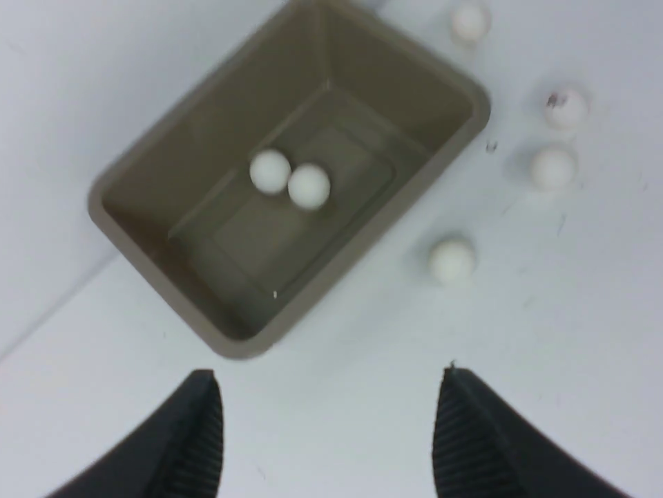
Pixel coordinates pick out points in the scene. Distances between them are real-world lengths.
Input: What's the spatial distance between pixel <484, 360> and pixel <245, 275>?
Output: 22.8 centimeters
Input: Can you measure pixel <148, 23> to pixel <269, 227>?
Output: 21.0 centimeters
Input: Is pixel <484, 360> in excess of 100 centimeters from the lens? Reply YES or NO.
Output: NO
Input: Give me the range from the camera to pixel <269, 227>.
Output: 60.3 centimeters
